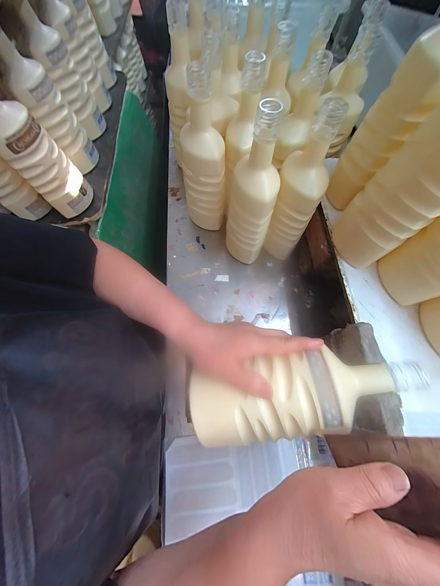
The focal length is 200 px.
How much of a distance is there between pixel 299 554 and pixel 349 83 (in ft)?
1.909

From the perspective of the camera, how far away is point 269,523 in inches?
6.29

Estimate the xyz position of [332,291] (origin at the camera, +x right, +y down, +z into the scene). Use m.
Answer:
(0.232, -0.004, 0.416)

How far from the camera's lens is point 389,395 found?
0.703ft

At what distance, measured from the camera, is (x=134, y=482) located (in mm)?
208

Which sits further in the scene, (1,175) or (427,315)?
(1,175)

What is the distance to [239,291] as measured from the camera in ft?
1.380

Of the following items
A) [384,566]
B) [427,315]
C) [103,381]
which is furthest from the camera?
[427,315]

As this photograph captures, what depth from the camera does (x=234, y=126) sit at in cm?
33.9

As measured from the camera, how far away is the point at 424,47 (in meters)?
0.202

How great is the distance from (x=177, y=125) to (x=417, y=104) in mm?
409

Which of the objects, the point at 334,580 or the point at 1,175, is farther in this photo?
the point at 1,175

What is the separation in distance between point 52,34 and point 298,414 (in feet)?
2.417

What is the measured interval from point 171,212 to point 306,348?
42.0 centimetres

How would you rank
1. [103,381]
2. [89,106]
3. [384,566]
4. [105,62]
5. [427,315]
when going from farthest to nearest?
1. [105,62]
2. [89,106]
3. [427,315]
4. [103,381]
5. [384,566]

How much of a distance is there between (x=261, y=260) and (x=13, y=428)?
42.1 cm

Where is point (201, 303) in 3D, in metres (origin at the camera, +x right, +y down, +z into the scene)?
(-0.038, 0.022, 0.410)

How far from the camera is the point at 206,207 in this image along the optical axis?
408 millimetres

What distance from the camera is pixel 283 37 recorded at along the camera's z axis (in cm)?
29.7

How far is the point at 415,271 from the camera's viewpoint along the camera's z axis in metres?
0.246

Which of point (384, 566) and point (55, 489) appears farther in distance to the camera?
point (55, 489)

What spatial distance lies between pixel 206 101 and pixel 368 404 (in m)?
0.424

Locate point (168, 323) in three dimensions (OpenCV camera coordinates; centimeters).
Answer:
(-6.7, 4.0, 26.1)
